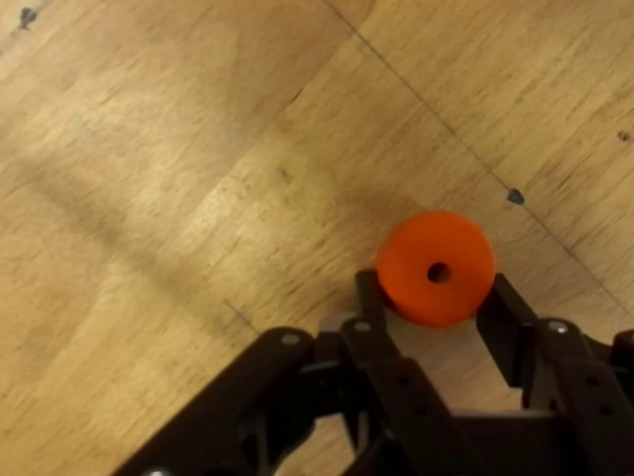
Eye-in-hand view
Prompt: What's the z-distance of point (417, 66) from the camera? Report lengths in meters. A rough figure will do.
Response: I'd say 0.16 m.

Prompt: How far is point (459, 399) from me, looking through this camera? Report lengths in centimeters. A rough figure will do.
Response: That's 18 cm.

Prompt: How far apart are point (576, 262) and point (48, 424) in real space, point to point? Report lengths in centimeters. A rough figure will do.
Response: Somewhere around 20 cm.

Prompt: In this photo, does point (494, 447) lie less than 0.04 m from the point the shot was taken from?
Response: No.

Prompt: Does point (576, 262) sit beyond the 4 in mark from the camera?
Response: Yes.

